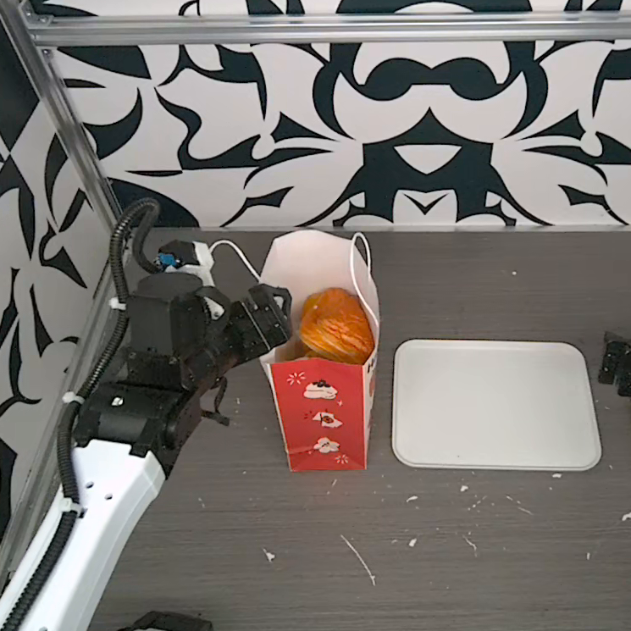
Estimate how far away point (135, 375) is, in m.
0.568
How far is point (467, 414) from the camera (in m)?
0.974
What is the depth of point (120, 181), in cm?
120.1
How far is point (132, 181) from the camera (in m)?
1.201
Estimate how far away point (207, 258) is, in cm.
69.9
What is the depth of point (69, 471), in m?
0.479
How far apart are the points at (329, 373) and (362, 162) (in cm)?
53.1
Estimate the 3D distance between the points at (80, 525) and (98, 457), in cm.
5.6
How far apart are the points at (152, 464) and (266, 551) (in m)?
0.409
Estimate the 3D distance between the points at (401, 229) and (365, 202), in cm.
9.8
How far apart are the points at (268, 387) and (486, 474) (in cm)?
36.0
